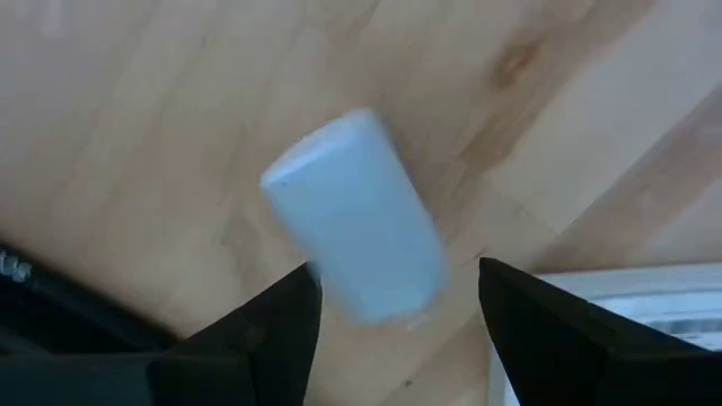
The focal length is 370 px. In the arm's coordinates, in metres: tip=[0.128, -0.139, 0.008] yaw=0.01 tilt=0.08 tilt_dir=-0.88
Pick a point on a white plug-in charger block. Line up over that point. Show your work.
White plug-in charger block: pixel (336, 186)
Spot straight below the gripper: (389, 236)
Offset right in the picture ≈ -0.018 m
Offset up in the picture ≈ 0.026 m
Picture right, in the arm's axes = (cos(yaw), sin(yaw)) = (cos(0.01), sin(0.01)) = (1.000, 0.010)
Picture up, in the arm's axes = (-sin(yaw), cos(yaw)) = (-0.010, 1.000)
Move = offset right × picture right + offset up × picture up = -0.018 × (1.000, 0.010) + 0.026 × (-0.010, 1.000) = (-0.018, 0.026) m
Target = tip + move = (0.128, -0.139) + (-0.018, 0.026) = (0.110, -0.113) m
Length of the move = √((-0.018)² + 0.026²) = 0.032 m
Already lined up (within 0.02 m)? 0.032 ≥ 0.02, so no
